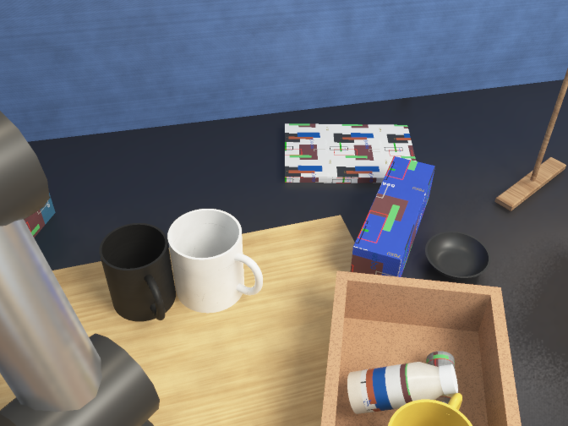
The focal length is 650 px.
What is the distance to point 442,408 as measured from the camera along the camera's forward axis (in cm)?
65.7

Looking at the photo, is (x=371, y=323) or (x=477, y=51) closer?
(x=371, y=323)

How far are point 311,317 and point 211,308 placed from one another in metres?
0.129

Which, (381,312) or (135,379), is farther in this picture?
(381,312)

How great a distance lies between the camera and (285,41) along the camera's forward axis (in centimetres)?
109.7

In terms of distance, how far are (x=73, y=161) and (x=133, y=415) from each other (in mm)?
601

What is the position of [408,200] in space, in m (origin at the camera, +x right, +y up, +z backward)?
(0.176, 0.017, -0.909)

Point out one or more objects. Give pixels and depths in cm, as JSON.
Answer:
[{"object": "box", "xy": [393, 219], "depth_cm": 88.1}, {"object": "mug", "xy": [140, 281], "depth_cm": 78.4}, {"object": "book", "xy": [343, 152], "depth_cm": 108.4}, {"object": "bottle", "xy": [398, 385], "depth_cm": 68.2}]

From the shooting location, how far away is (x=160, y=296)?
2.527ft

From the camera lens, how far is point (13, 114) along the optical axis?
1.078 metres

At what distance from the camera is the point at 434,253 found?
0.915m

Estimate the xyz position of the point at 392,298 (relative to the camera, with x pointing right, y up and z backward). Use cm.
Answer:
(13.4, -10.6, -79.8)

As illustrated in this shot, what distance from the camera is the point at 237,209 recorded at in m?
0.994

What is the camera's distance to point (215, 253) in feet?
2.941

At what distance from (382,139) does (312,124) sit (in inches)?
4.99

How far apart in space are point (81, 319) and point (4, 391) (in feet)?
0.403

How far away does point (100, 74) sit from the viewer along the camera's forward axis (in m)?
1.064

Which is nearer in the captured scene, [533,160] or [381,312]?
[381,312]
